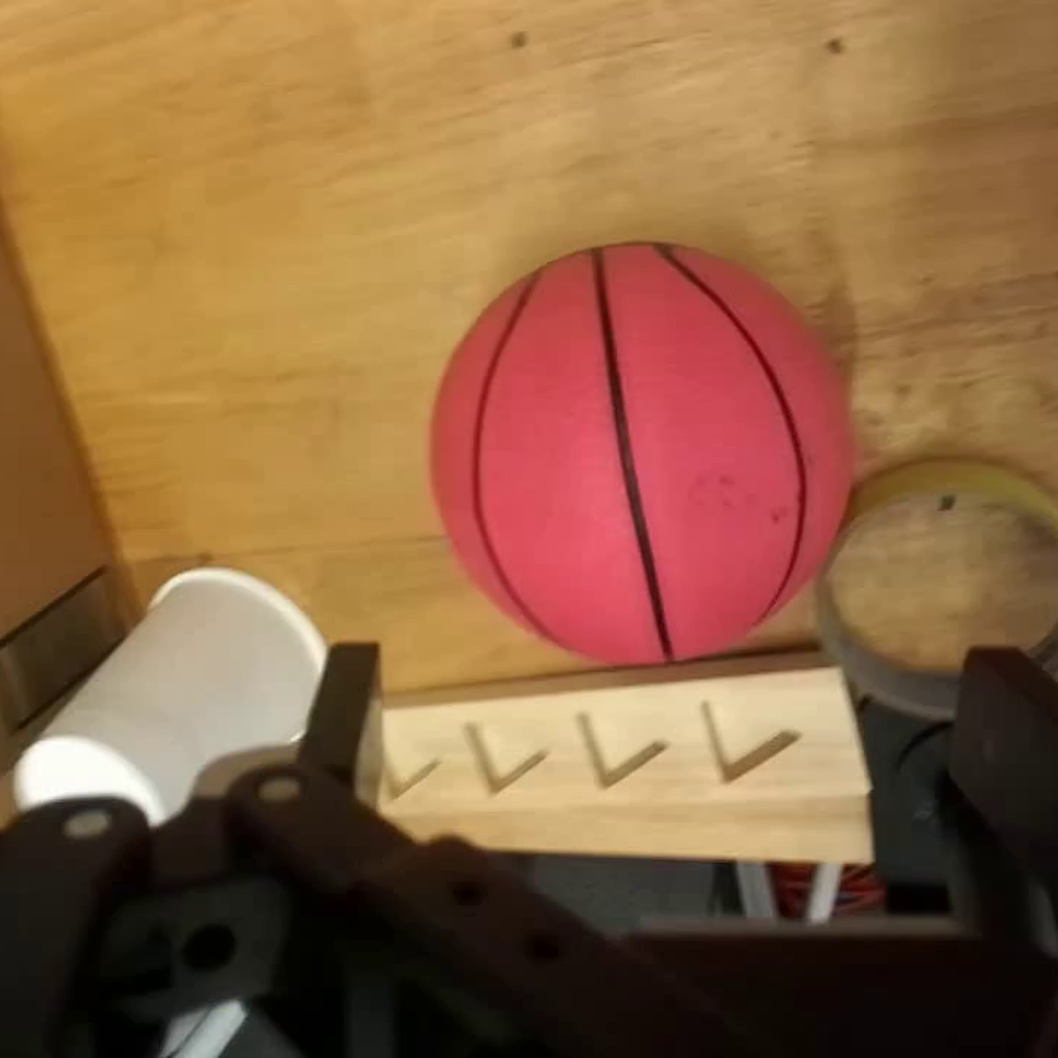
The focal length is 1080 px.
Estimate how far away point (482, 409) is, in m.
0.29
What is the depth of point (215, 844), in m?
0.11
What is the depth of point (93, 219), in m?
0.40
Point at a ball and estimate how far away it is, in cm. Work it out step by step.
Location: (644, 450)
Opposite edges: (478, 585), (800, 317)
Size in the image = sqrt((800 - 478)^2 + (585 - 317)^2) = 419 px
True size ≈ 11.4 cm
Distance from the camera = focal length * true size / size in the image = 1080 * 11.4 / 419 = 29.4 cm
